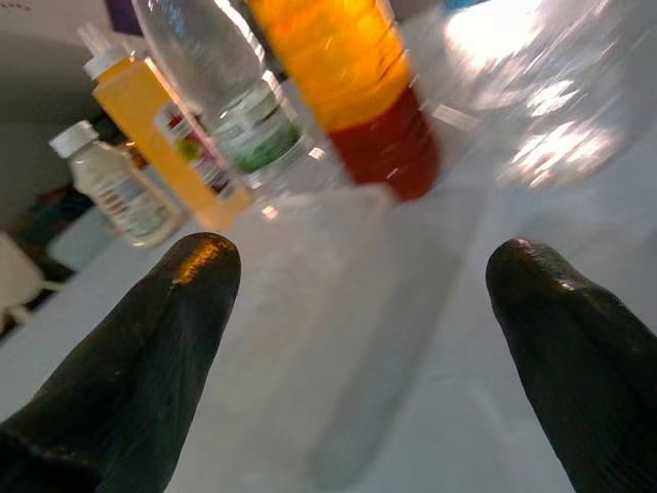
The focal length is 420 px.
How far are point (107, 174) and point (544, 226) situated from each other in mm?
387

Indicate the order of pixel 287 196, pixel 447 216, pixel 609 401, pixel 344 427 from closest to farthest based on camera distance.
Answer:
pixel 609 401, pixel 344 427, pixel 447 216, pixel 287 196

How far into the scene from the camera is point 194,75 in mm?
257

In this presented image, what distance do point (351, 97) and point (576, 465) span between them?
0.192m

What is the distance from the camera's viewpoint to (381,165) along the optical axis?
0.813 ft

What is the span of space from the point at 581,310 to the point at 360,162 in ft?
0.629

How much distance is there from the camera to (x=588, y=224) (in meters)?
0.178

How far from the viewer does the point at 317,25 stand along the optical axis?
0.660 ft

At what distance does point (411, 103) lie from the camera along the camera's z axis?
0.242m

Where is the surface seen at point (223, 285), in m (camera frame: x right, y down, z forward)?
(-0.023, 0.009, 0.091)

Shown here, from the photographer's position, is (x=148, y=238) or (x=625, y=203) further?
(x=148, y=238)

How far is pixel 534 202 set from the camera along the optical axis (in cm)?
20.3

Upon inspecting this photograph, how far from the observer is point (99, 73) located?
329 millimetres

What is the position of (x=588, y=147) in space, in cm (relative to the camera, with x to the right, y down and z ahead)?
(13.2, -4.8, 21.1)

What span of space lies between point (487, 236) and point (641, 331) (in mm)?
143

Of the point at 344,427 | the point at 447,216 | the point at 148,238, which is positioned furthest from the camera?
the point at 148,238

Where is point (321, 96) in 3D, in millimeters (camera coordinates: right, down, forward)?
(-4, -79, 226)

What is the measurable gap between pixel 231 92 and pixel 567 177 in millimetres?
200

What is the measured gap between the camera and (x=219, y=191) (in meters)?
0.383

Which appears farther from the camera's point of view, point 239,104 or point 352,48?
point 239,104

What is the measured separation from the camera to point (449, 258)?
0.205 metres

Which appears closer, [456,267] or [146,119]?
[456,267]

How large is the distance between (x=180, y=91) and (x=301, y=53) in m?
0.100
